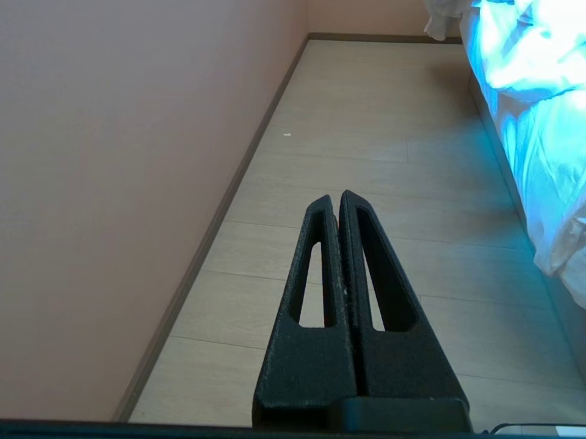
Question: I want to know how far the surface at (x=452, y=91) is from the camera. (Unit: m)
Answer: 1.668 meters.

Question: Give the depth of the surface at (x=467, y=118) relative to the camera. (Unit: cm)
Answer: 150.1 centimeters.

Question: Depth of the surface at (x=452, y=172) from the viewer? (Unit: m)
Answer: 1.269 meters.

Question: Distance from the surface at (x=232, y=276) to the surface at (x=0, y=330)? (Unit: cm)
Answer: 58.6 centimeters.

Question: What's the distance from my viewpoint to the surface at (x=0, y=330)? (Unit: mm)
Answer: 439 millimeters.

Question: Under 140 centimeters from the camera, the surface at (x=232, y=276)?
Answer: Yes.

